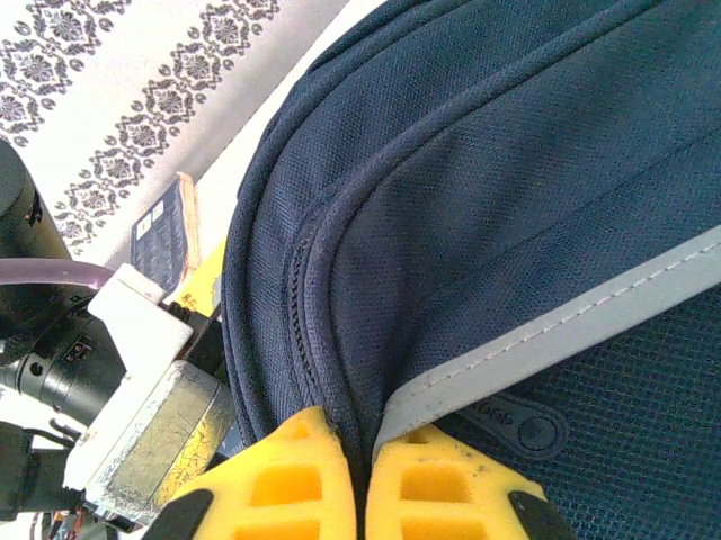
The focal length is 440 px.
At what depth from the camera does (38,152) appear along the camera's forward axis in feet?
1.826

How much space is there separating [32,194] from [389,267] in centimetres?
13.3

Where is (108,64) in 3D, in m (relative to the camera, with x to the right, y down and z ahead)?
(-0.308, -0.257, 0.535)

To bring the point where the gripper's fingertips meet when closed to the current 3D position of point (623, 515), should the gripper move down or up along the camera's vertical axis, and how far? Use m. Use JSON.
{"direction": "down", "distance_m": 0.019}

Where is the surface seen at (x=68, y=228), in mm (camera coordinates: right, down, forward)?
(-422, -66, 633)

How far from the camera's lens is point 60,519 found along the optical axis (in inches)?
19.41

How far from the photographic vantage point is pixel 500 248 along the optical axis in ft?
0.356

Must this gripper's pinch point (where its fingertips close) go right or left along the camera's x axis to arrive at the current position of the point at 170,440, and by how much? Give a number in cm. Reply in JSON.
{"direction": "left", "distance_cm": 5.6}

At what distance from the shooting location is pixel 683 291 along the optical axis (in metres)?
0.081

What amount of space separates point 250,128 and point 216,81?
9.5 centimetres

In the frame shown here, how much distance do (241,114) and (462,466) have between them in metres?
0.663

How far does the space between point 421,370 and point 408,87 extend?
0.230ft

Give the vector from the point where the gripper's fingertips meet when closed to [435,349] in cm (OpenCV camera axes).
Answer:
(1.6, -1.9, 0.5)

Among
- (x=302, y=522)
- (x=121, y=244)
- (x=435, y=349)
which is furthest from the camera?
(x=121, y=244)

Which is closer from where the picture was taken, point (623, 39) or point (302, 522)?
point (302, 522)

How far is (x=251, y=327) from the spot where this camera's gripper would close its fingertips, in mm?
38

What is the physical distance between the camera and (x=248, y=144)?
571mm

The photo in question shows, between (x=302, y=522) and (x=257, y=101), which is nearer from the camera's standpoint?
(x=302, y=522)

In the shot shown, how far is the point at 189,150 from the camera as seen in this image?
647 millimetres

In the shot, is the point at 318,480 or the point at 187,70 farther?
the point at 187,70

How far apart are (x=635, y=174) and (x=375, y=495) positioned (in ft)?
0.314

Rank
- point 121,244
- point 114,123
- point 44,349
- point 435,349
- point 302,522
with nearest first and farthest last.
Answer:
point 302,522 → point 435,349 → point 44,349 → point 114,123 → point 121,244

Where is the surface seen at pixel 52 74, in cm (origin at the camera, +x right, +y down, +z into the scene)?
(-36.2, -23.5, 51.5)

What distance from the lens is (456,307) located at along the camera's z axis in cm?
10.4

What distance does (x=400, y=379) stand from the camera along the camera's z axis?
9.8 cm

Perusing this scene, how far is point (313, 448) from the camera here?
0.077 metres

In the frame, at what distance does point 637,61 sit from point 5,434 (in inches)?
21.88
